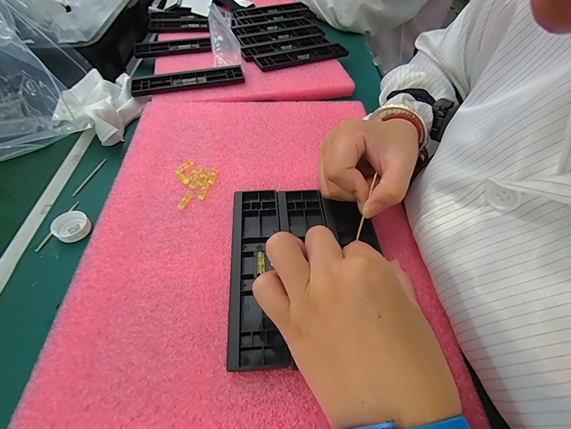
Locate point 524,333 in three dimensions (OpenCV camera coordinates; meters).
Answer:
(0.132, 0.066, 0.159)

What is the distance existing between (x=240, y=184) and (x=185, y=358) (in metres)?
0.170

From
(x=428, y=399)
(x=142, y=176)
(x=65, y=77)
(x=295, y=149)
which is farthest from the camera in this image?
(x=65, y=77)

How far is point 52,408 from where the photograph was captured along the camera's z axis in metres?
0.181

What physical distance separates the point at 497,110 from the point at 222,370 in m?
0.271

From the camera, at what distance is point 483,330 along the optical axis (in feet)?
0.573

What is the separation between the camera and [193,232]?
0.266 meters

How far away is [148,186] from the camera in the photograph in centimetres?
30.0

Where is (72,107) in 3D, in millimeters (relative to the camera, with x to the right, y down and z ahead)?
(-287, -145, 386)

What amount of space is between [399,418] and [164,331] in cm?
16.4

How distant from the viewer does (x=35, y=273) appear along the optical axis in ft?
0.847

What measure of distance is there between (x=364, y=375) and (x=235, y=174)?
233mm

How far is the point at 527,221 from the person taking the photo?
0.585 feet

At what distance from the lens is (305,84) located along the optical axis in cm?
43.3

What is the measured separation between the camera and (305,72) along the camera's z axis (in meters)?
0.458

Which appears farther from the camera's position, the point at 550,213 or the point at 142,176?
the point at 142,176

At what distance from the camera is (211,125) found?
36.5 cm

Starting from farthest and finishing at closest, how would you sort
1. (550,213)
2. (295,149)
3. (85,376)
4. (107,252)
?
(295,149), (107,252), (85,376), (550,213)

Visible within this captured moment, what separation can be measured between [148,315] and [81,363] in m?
0.050

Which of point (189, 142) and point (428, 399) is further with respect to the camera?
point (189, 142)

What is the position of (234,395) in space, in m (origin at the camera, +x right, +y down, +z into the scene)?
(-0.033, 0.118, 0.187)

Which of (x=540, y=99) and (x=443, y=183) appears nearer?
(x=540, y=99)

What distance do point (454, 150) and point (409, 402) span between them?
0.185 m
